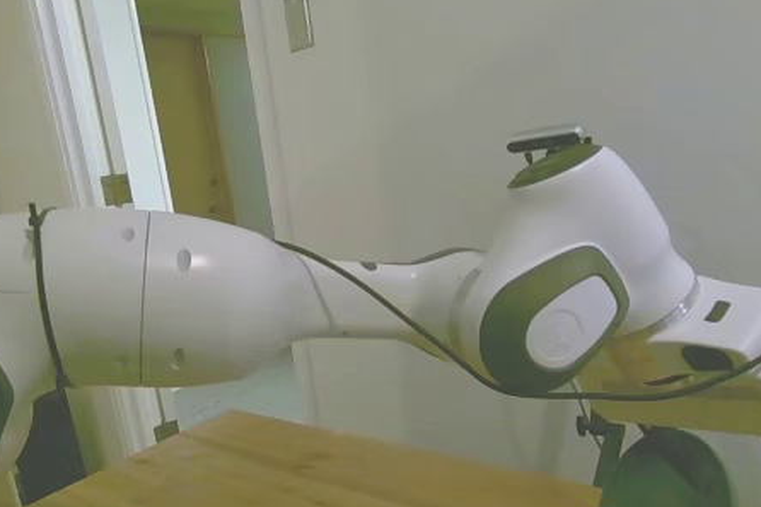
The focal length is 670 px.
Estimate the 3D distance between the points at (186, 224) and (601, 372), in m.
0.377
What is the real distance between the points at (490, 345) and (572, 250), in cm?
8.3
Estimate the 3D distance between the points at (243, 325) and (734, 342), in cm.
32.0
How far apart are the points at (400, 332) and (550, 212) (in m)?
0.156
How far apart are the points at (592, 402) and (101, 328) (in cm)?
44.4
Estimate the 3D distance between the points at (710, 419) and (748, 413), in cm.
3.4
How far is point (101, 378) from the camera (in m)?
0.393
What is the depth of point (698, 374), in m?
0.479
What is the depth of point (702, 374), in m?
0.477
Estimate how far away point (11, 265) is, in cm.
35.8
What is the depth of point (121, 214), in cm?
39.1
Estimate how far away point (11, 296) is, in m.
0.357
